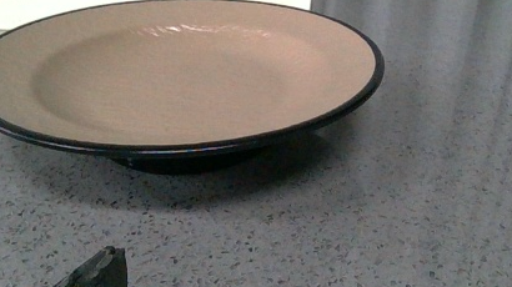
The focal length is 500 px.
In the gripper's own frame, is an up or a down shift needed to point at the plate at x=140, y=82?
down

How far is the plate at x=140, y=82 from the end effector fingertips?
24 centimetres

